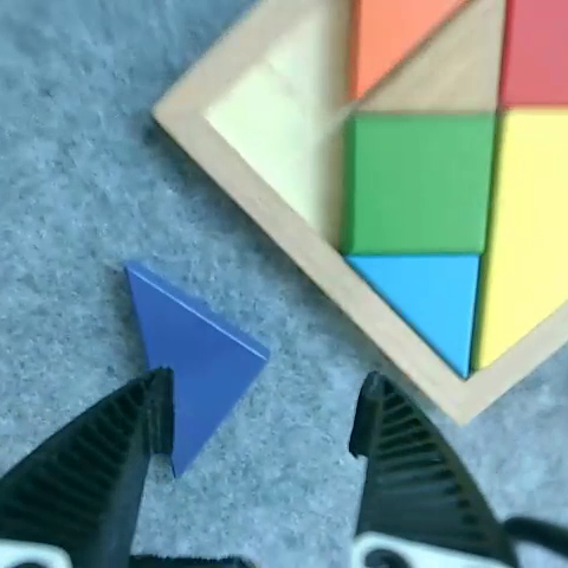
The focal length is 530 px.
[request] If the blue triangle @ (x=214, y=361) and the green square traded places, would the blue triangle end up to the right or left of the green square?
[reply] right
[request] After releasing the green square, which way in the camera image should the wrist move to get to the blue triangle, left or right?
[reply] left
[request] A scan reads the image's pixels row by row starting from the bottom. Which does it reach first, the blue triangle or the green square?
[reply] the blue triangle
